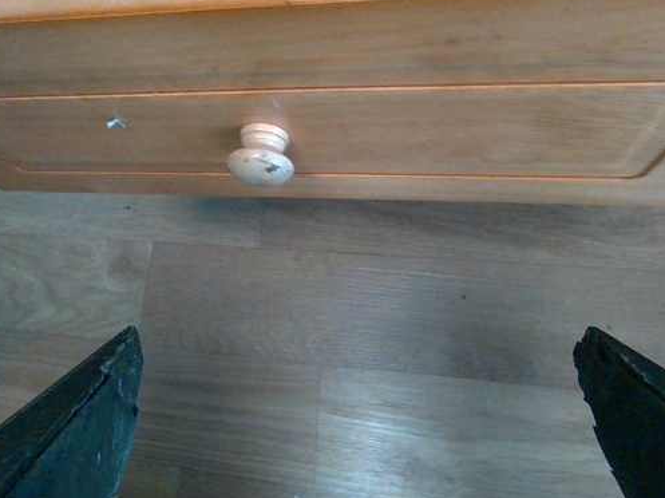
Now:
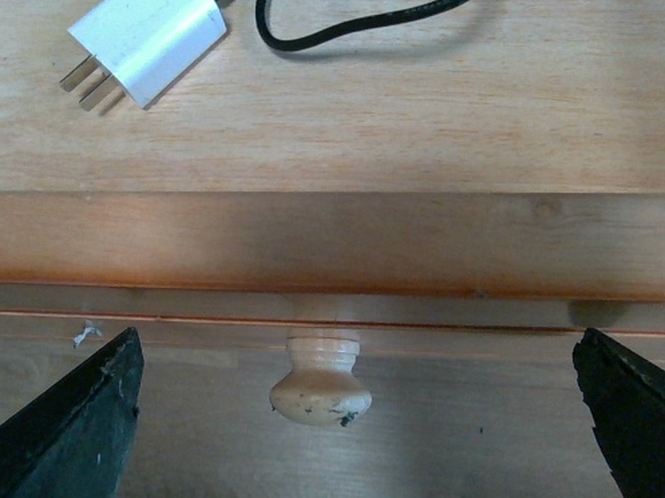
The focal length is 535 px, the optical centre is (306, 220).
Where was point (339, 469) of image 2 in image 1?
[340, 327]
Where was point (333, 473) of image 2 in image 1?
[336, 330]
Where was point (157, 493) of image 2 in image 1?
[189, 345]
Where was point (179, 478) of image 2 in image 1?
[208, 334]
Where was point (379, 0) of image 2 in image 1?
out of view
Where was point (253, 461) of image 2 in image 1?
[269, 321]
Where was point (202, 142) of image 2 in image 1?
out of view
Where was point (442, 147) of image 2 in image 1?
out of view
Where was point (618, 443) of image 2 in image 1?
on the gripper
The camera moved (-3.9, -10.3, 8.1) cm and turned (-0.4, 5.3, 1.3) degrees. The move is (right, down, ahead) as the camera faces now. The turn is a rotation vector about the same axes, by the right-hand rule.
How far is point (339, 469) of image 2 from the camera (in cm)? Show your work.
In image 1: (340, 327)
Lens distortion: small
Corrected for the turn = (340, 327) rotated by (0.4, -5.3, -1.3) degrees = (293, 323)
Shift in y = 323 - 469 = -146 px
Pixels from centre = 323 - 220 = 103 px
Depth = (focal length * move down - pixels from centre * move ahead) / shift = (535 * (-10.3) - 103 * 8.1) / (-146) = (-5510.5 - 834.3) / (-146) = -6344.8 / (-146) = 43.5 cm
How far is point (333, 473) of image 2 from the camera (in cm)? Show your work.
In image 1: (336, 330)
Lens distortion: small
Corrected for the turn = (336, 330) rotated by (0.4, -5.3, -1.3) degrees = (289, 326)
Shift in y = 326 - 473 = -147 px
Pixels from centre = 326 - 220 = 106 px
Depth = (focal length * move down - pixels from centre * move ahead) / shift = (535 * (-10.3) - 106 * 8.1) / (-147) = (-5510.5 - 858.6) / (-147) = -6369.1 / (-147) = 43.3 cm
